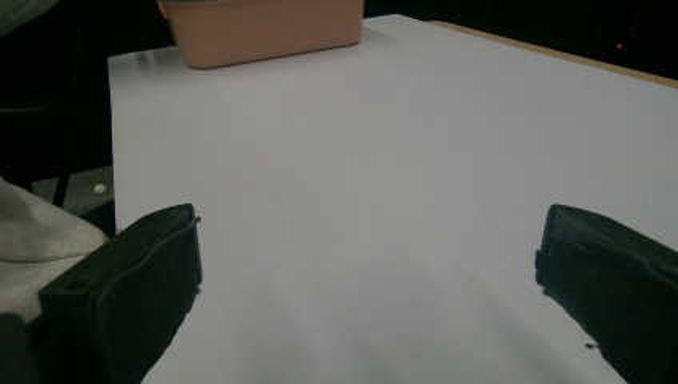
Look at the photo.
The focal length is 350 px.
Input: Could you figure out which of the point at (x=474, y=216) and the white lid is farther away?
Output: not visible
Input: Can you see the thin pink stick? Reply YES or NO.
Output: NO
